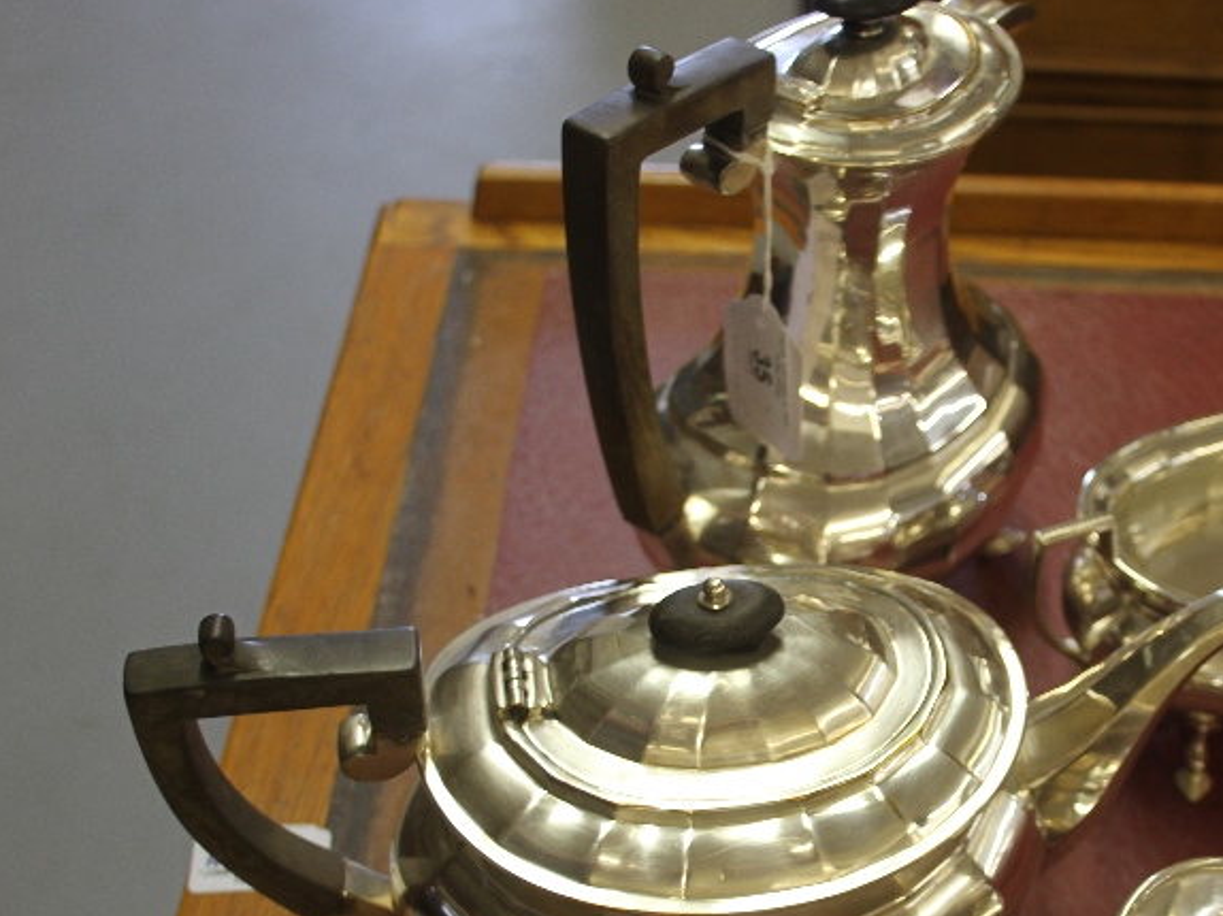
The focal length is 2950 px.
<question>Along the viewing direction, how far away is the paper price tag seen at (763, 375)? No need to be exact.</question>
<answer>791 millimeters</answer>
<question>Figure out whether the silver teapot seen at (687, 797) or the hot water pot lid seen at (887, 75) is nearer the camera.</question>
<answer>the silver teapot</answer>
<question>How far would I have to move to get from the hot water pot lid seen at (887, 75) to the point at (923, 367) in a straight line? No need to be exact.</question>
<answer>83 millimeters</answer>
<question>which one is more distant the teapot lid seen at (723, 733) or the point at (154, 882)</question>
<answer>the point at (154, 882)</answer>
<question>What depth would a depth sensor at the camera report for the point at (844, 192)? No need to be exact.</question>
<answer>774 millimeters</answer>
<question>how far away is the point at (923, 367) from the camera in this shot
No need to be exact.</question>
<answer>811 millimeters</answer>
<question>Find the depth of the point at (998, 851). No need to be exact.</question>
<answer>701 millimeters</answer>
